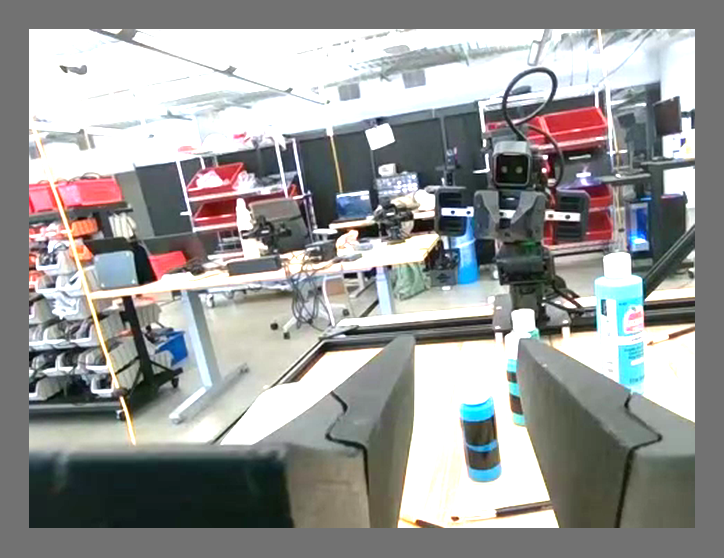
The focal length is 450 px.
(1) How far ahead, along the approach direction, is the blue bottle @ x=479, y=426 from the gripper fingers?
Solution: Looks like 23.4 cm.
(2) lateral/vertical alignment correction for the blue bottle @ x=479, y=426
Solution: 3.4 cm right and 20.0 cm down, then it's aligned.
